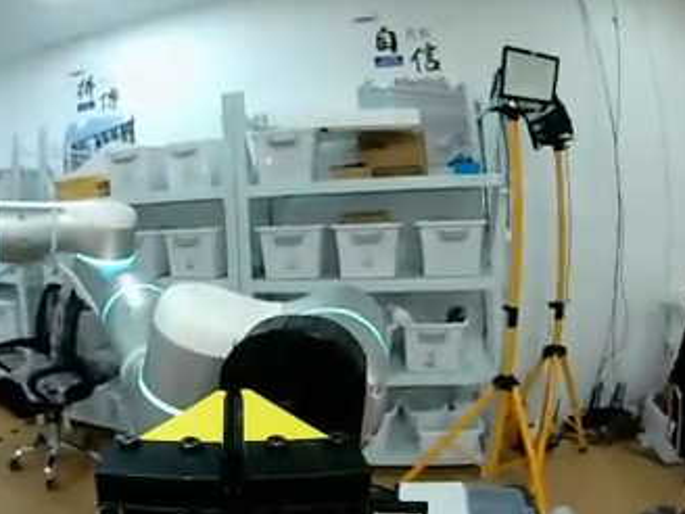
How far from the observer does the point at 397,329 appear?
189.6cm

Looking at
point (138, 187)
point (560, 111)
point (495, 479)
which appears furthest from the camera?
point (138, 187)

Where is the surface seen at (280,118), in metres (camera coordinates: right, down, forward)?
(-0.321, -0.763, 2.326)

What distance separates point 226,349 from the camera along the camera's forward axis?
0.328 m

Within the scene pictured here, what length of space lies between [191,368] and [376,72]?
223.2 centimetres

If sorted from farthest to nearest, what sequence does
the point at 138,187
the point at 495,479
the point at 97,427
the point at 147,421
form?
the point at 97,427, the point at 138,187, the point at 495,479, the point at 147,421

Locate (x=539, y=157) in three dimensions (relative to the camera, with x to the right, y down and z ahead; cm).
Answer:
(107.8, -49.8, 215.2)

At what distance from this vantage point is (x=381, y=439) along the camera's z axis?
1.987m

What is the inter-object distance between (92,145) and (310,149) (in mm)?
1624

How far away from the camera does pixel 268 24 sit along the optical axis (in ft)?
7.511

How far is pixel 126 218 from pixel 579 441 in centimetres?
232.4

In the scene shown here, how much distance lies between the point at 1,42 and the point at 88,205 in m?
2.967

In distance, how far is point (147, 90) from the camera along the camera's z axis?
2.410 metres

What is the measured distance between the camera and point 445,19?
2.182 meters

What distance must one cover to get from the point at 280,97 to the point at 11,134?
7.124 ft

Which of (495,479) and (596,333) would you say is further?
(596,333)

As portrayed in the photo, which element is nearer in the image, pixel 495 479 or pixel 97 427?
pixel 495 479

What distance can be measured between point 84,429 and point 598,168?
10.773ft

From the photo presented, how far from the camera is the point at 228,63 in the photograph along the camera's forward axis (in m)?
2.336

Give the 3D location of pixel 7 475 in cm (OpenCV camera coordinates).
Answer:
(-156.3, 114.0, 151.0)

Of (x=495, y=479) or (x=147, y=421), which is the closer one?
(x=147, y=421)

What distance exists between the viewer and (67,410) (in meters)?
2.127

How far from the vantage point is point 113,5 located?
7.113 feet
